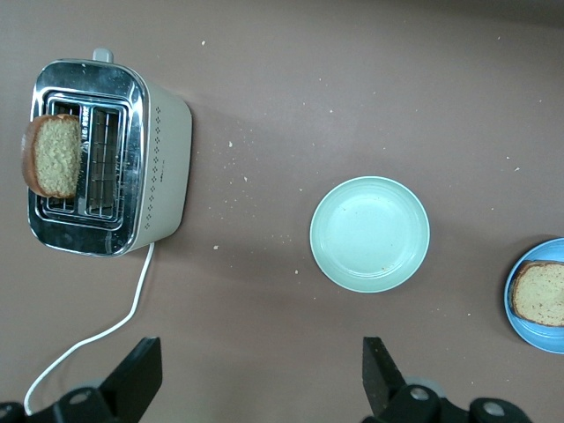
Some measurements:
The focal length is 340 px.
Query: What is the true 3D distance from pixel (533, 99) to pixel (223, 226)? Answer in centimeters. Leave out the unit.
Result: 55.7
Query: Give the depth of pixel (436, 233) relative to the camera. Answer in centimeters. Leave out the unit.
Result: 58.4
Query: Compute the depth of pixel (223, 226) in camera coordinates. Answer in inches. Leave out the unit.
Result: 24.0
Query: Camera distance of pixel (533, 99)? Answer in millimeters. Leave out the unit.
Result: 548
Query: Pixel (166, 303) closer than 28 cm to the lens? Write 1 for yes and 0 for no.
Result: 0
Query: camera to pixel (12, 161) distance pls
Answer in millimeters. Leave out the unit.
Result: 629
